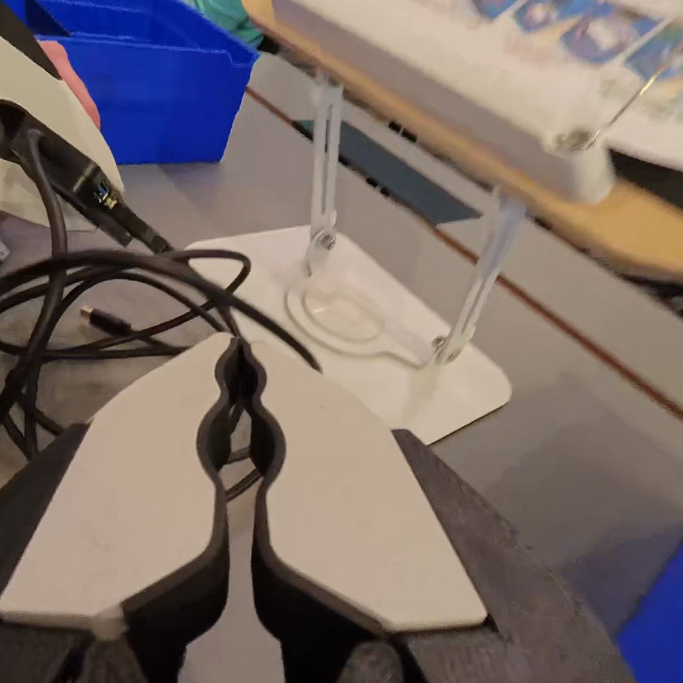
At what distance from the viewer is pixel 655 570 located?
32.1cm

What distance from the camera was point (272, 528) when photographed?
0.074 meters

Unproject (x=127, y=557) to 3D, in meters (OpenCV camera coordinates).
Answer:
(-0.030, 0.030, 0.065)

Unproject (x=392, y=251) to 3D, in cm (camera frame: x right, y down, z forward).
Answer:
(4.0, -8.2, 50.5)

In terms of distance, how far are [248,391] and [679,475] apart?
1.243 feet

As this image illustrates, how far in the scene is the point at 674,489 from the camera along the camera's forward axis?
0.384 meters

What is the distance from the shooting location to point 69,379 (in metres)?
0.260

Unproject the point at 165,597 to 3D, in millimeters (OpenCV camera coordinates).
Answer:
(-23, 33, 62)

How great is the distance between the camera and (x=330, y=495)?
0.082 m

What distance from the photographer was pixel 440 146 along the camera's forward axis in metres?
0.257

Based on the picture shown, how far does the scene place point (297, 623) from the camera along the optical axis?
2.76 inches

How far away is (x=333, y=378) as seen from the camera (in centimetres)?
33.6

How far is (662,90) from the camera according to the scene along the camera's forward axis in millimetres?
224
